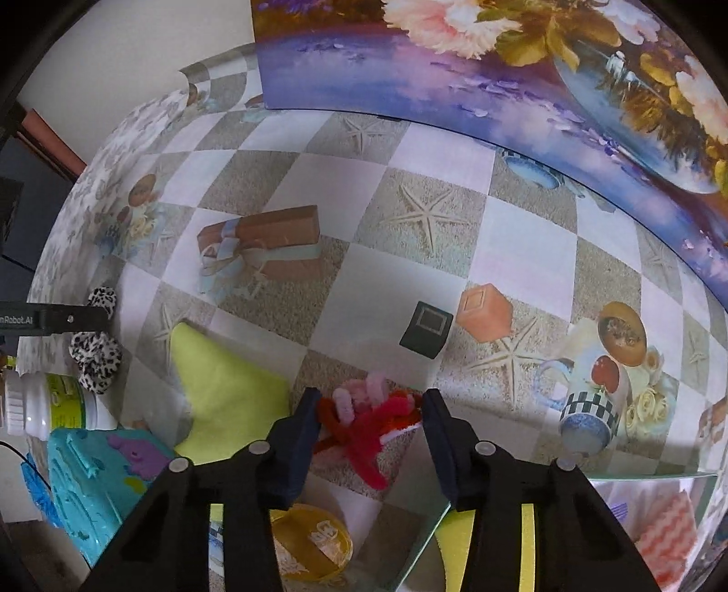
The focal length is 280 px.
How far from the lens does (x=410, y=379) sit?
13.3 centimetres

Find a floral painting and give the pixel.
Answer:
(501,69)

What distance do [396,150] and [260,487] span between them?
0.648ft

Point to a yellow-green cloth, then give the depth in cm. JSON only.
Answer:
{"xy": [228, 391], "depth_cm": 13.5}

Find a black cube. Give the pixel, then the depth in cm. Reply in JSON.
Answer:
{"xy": [425, 331], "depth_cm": 13.7}

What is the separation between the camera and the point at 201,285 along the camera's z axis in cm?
15.8

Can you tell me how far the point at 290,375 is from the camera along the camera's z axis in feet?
0.458

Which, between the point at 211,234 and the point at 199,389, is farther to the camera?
the point at 211,234

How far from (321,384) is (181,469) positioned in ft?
0.276

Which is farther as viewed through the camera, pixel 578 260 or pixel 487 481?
pixel 578 260

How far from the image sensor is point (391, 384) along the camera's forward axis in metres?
0.134

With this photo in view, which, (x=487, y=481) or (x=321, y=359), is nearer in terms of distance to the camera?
(x=487, y=481)

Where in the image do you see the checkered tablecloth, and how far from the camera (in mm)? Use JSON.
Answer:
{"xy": [319, 183], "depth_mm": 165}

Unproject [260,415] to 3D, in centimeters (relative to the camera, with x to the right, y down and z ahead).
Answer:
(-5.5, 4.8, 12.8)

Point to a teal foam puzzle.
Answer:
(92, 482)

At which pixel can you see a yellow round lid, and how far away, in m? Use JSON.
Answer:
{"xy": [313, 541], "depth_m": 0.101}

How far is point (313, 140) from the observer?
0.176m

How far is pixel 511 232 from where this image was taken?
14.4cm

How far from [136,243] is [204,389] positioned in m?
0.161

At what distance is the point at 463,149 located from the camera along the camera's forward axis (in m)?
0.161

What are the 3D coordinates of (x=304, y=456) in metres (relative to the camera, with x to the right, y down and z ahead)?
(-0.022, 0.046, 0.085)

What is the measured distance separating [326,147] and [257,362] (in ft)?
0.503

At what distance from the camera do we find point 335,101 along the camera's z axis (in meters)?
0.173
